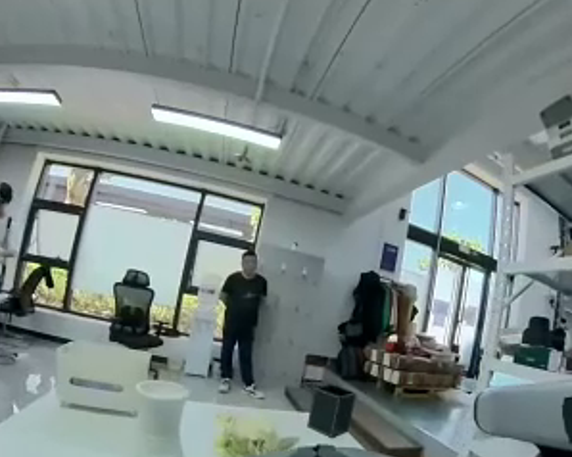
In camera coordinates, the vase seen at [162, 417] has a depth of 0.24 metres.
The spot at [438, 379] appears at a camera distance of 2.93 metres.
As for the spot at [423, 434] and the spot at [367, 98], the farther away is the spot at [367, 98].
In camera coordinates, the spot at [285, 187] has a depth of 4.31 metres.
